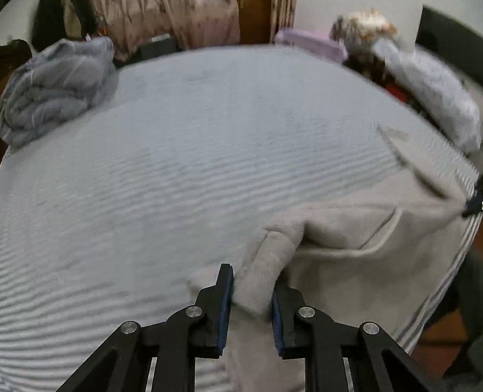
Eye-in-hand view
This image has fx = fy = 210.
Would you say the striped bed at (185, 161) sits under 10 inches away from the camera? nope
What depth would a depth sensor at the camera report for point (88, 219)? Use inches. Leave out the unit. 12.3
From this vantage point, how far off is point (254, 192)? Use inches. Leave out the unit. 14.1
